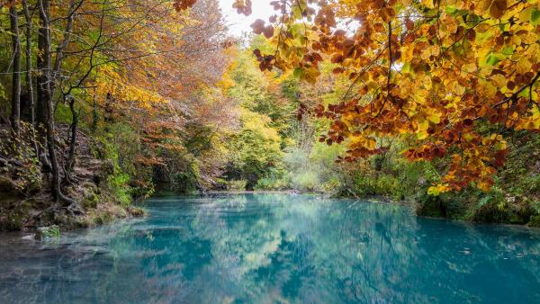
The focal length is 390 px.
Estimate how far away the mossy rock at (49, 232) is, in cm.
588.9
